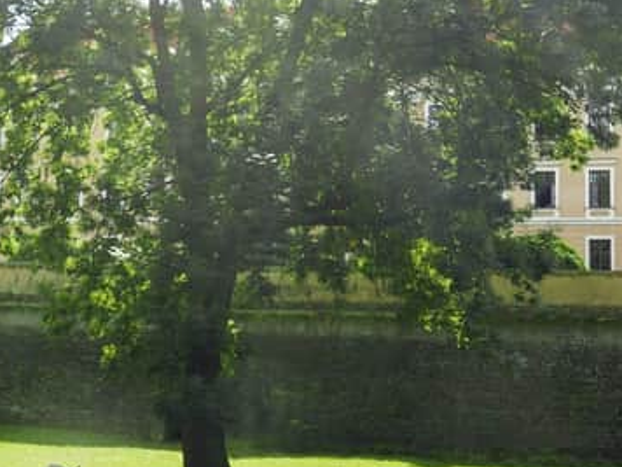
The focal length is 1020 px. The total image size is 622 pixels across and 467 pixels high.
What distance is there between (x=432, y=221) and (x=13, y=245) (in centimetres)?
812

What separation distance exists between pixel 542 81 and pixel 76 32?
22.2 feet

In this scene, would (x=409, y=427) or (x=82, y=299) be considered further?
(x=409, y=427)

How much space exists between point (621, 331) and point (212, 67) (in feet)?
40.1

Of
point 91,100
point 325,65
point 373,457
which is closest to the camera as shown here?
point 325,65

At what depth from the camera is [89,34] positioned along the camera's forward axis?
604 inches

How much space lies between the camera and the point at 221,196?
13725 millimetres

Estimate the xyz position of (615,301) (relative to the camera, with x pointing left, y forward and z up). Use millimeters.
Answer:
(-7181, 24049, -1594)

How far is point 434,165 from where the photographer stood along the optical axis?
13854mm

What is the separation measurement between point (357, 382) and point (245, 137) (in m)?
11.9

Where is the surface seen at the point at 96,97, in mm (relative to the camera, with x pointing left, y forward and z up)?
(3378, 15923, 2154)

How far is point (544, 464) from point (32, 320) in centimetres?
1377

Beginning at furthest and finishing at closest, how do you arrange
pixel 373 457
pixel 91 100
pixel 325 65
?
pixel 373 457 → pixel 91 100 → pixel 325 65

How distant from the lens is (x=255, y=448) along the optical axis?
78.6ft

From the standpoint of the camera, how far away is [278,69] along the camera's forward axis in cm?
1519

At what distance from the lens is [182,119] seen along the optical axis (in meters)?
15.6

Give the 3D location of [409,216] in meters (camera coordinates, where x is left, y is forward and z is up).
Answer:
(-1.34, 13.78, 0.24)

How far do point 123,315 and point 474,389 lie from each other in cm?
1093

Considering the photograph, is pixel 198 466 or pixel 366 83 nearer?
pixel 366 83

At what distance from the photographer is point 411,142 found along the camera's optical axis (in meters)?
13.8

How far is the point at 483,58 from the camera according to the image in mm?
13221

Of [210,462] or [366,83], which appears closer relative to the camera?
[366,83]

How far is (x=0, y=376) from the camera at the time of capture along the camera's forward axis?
27261 mm
